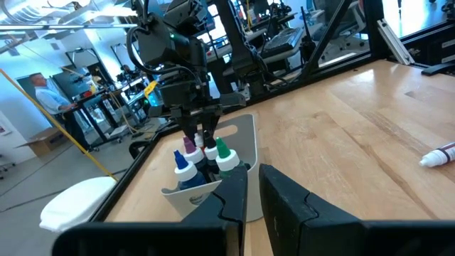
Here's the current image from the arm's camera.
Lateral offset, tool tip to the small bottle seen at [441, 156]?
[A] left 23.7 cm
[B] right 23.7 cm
B

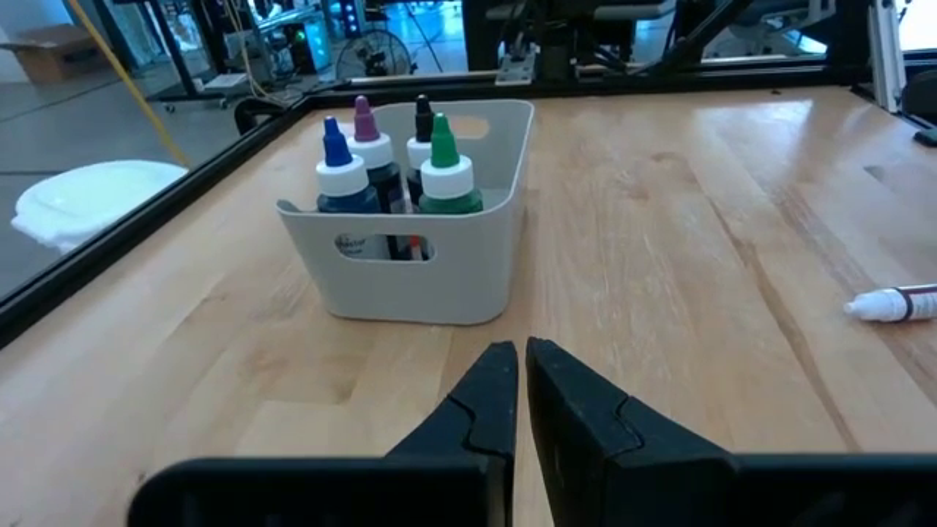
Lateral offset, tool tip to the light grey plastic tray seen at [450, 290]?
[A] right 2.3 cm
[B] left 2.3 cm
B

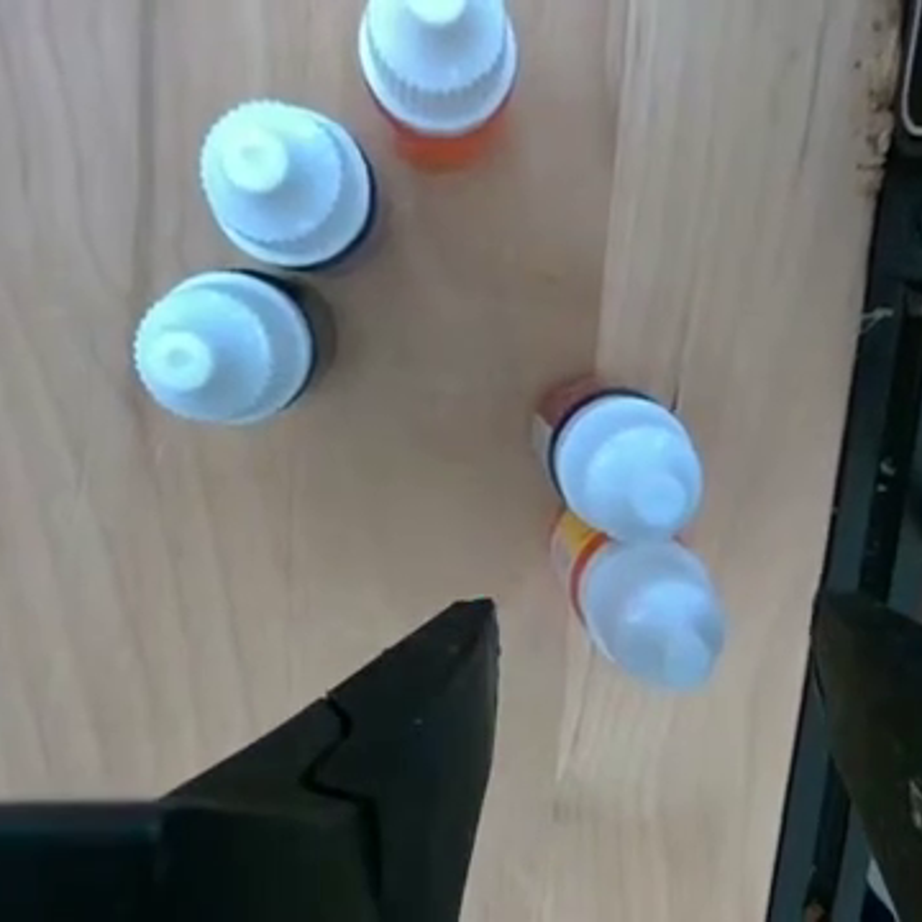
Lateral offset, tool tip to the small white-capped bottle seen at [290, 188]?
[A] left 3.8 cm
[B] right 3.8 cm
A

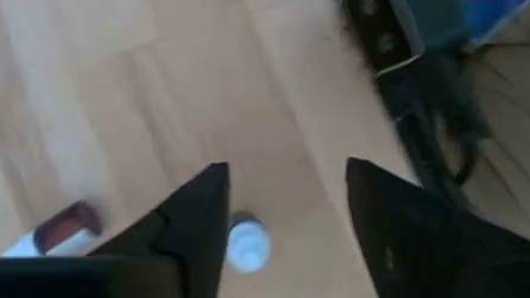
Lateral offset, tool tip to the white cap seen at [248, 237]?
left 1.1 cm

